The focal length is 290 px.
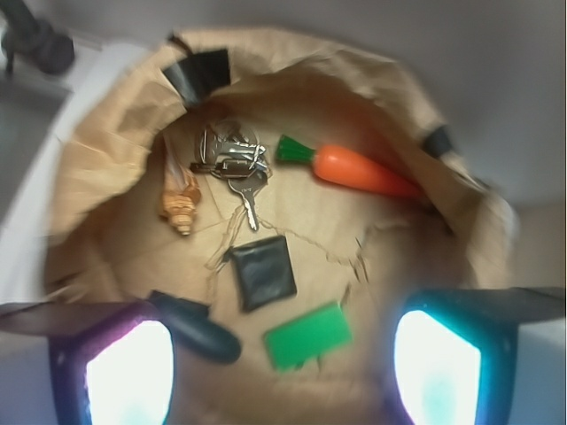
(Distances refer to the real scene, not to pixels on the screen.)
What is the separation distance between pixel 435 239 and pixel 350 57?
159 millimetres

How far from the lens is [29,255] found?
22.0 centimetres

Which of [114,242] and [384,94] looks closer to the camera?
[384,94]

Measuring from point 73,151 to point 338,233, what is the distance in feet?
0.63

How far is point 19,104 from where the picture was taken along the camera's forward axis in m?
0.24

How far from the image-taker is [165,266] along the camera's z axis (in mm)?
226

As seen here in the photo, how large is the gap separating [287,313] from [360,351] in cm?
6.5

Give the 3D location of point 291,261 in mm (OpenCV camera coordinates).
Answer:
(18, 36, 238)

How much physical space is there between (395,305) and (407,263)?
0.120ft

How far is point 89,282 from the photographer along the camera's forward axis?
0.479 ft

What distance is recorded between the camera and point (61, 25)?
9.86 inches

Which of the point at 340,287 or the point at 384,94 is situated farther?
the point at 340,287

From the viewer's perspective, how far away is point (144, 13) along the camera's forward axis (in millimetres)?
228

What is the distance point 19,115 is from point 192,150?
16.5cm

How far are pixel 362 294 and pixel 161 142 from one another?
0.20 m

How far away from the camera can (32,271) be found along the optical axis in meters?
0.22

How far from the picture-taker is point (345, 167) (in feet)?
0.76

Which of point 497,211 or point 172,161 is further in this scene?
point 172,161

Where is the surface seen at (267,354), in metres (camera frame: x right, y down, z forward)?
(-0.001, 0.107, 0.225)

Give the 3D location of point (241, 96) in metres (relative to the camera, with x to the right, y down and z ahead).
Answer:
(-0.021, -0.091, 0.219)

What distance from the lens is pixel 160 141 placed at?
0.737ft
